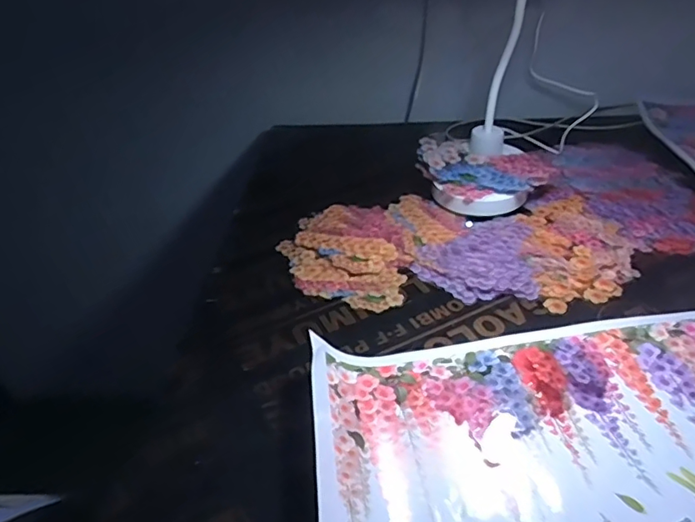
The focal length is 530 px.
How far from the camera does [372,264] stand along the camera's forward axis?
56.5 cm

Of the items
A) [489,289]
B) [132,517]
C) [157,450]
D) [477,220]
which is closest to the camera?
[132,517]

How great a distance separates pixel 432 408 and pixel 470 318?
109mm

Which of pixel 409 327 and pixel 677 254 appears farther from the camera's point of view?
pixel 677 254

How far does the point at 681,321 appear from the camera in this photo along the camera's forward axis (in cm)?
48.2

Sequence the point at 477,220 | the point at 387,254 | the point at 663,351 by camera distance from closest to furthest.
the point at 663,351 < the point at 387,254 < the point at 477,220

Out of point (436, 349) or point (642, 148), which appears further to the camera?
point (642, 148)

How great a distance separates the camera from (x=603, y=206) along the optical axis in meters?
0.624

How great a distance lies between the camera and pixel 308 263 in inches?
22.94

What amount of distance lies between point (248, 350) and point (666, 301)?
0.398m

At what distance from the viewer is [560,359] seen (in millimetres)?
437

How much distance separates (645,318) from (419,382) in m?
0.223

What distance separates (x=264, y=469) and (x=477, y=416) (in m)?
0.163

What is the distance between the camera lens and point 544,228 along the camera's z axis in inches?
23.38

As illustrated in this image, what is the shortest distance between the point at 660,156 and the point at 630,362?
402 mm

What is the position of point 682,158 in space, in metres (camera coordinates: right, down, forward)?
(0.442, -0.134, 0.701)

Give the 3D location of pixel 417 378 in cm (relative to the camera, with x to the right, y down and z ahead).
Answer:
(5.9, 9.9, 44.7)

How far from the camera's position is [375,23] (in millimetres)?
948

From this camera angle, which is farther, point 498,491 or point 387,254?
point 387,254

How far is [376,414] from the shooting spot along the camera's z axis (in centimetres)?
41.8

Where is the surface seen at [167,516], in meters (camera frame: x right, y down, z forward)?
(-0.121, 0.172, 0.358)

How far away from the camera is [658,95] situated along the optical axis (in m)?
0.983

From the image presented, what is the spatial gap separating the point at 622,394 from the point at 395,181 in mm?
521
